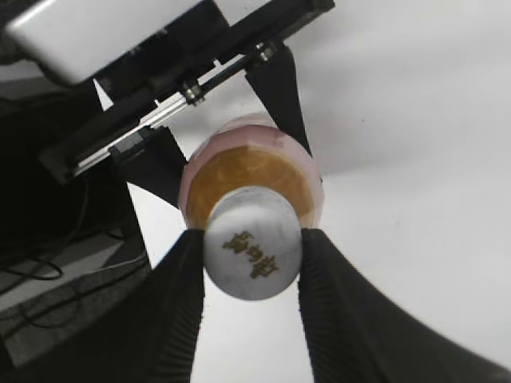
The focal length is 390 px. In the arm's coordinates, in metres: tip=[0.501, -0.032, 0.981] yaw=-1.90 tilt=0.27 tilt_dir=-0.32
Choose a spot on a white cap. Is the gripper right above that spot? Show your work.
White cap: pixel (253, 252)
Where the gripper would land: (253, 259)
Offset right in the picture ≈ -0.001 m
Offset up in the picture ≈ 0.008 m
Picture right, in the arm's axes = (cos(yaw), sin(yaw)) = (cos(-1.90), sin(-1.90)) = (-0.323, -0.946)
Picture up, in the arm's axes = (-sin(yaw), cos(yaw)) = (0.946, -0.323)
Move = offset right · picture right + offset up · picture up = -0.001 · (-0.323, -0.946) + 0.008 · (0.946, -0.323) = (0.008, -0.002) m
New position = tip + move = (0.501, -0.032) + (0.008, -0.002) = (0.509, -0.034) m
Distance to move = √(0.008² + (-0.002)²) = 0.008 m
Lined up (within 0.02 m)? 0.008 < 0.02, so yes
